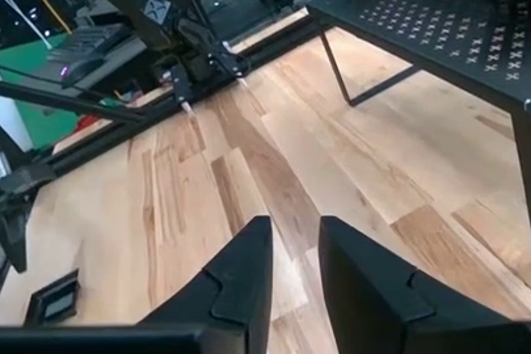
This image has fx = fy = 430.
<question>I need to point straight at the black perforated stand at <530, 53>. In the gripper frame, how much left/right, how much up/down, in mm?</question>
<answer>Right by 136 millimeters and up by 29 millimeters.</answer>
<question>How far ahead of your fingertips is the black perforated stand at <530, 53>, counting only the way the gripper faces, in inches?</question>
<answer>5.5 inches.</answer>
